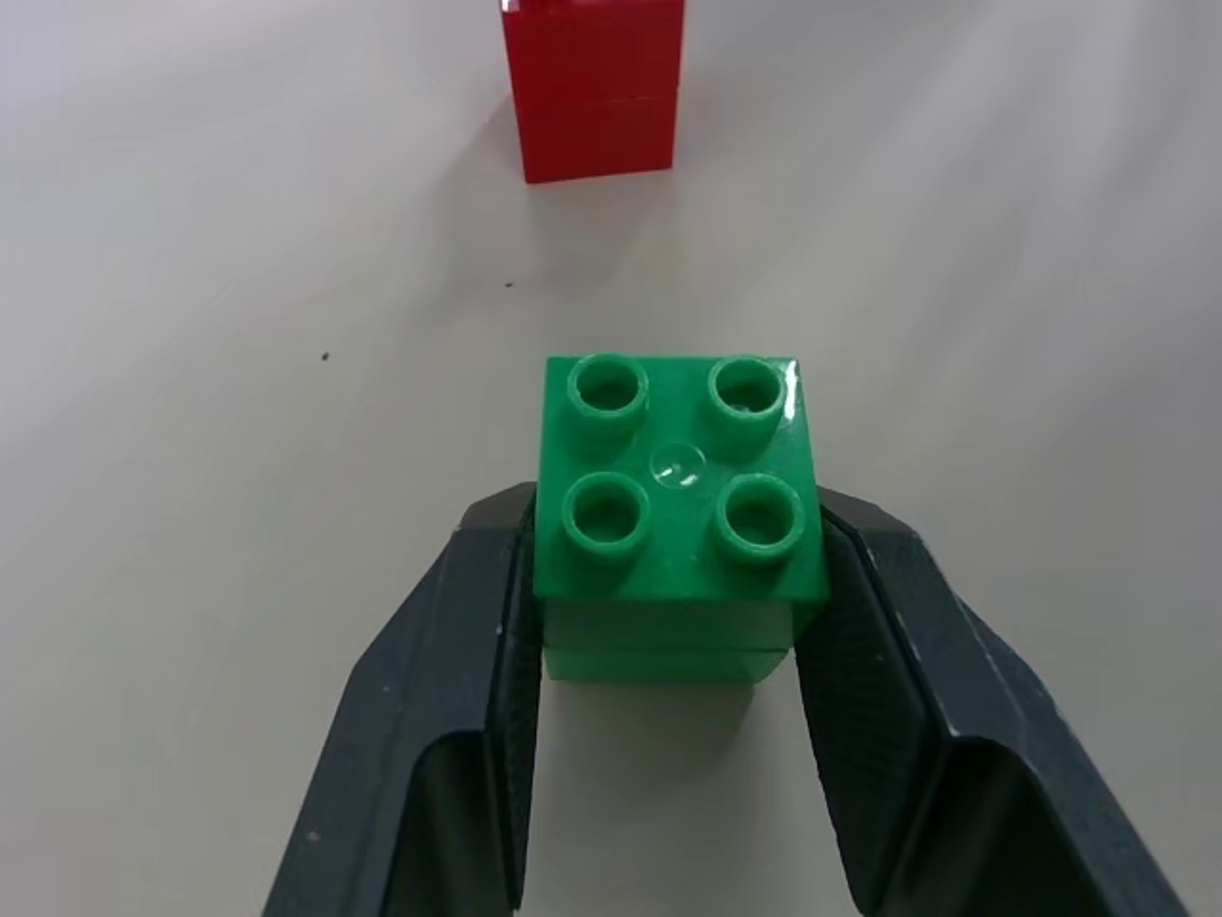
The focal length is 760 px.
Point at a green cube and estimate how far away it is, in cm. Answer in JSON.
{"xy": [680, 572], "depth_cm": 7.7}
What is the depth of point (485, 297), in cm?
14.5
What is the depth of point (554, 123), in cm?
15.3
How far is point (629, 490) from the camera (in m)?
0.077
